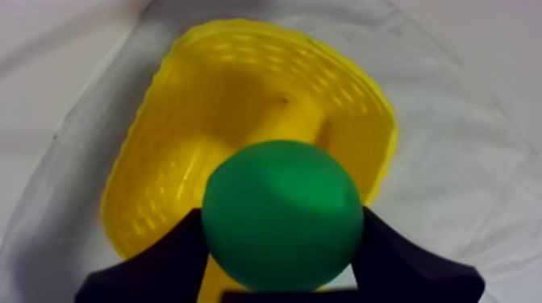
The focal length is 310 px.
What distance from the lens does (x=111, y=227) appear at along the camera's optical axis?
229 millimetres

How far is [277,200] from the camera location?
0.353 feet

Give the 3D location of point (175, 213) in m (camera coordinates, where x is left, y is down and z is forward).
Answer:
(0.100, 0.062, 0.313)

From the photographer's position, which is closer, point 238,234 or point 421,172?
point 238,234

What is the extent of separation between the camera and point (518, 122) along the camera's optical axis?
0.34 m

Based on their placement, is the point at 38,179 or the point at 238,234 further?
the point at 38,179

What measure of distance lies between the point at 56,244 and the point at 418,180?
47.4cm

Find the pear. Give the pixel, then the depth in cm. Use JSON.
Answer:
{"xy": [281, 213], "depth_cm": 10.6}

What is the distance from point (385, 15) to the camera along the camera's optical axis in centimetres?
35.3

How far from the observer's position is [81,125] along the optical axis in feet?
1.11

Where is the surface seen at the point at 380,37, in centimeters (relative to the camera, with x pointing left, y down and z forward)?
(-13.6, -14.5, 35.1)

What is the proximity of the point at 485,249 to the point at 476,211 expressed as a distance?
0.202 ft

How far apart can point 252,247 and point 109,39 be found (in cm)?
34.5

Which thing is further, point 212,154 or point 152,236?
point 212,154

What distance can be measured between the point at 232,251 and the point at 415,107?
32.0 centimetres

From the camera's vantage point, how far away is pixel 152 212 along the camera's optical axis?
11.14 inches

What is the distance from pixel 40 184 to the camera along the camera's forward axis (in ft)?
1.10

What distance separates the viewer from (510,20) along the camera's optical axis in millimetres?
340
